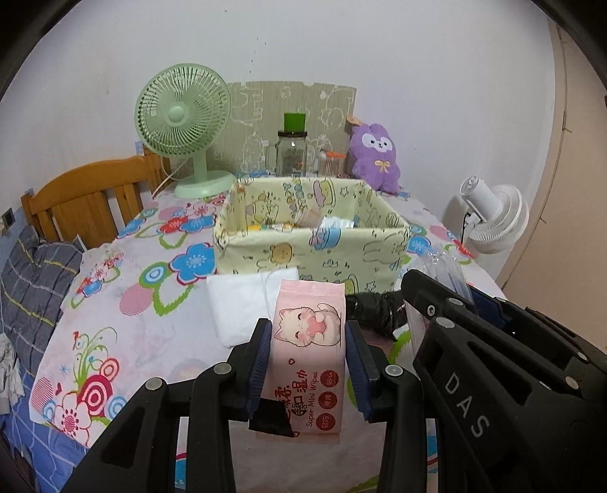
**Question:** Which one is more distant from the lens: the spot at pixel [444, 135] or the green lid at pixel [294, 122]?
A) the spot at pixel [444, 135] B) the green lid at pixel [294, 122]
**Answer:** A) the spot at pixel [444, 135]

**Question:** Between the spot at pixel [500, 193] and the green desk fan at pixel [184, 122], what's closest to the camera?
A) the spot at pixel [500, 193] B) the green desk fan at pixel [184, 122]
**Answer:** B) the green desk fan at pixel [184, 122]

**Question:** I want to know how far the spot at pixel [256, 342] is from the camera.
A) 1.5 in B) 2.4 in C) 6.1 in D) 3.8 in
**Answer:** D) 3.8 in

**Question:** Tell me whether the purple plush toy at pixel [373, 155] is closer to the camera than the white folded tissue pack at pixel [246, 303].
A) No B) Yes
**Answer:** A) No

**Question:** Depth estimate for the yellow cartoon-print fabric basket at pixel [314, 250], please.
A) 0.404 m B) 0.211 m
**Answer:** B) 0.211 m

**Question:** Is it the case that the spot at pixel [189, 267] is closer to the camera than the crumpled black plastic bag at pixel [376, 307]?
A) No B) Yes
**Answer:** A) No

